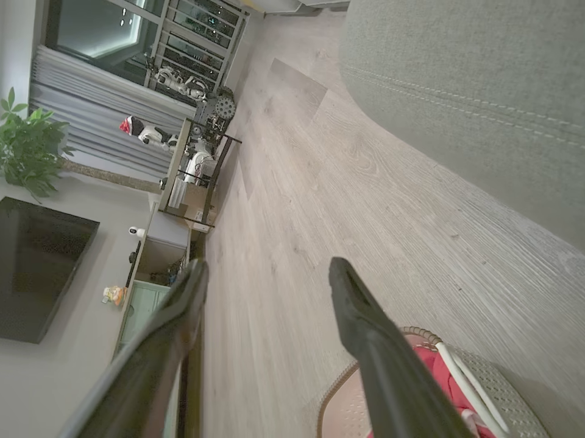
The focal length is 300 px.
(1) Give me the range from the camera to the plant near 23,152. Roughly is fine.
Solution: It's 2.9 m away.
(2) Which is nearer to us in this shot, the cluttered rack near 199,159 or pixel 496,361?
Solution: Closer: pixel 496,361
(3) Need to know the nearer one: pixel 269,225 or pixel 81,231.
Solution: Looks like pixel 269,225.
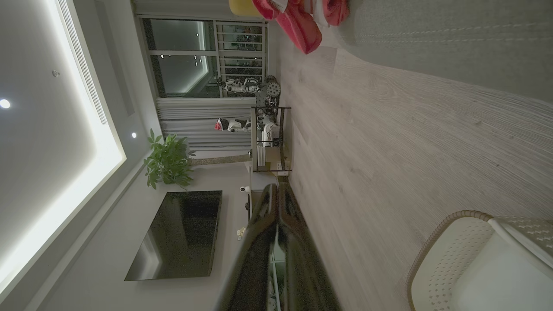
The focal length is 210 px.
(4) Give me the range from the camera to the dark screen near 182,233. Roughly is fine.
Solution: It's 2.5 m away.
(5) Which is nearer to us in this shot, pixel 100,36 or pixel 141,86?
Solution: Closer: pixel 100,36
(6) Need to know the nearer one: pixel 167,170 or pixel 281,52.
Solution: Looks like pixel 281,52.
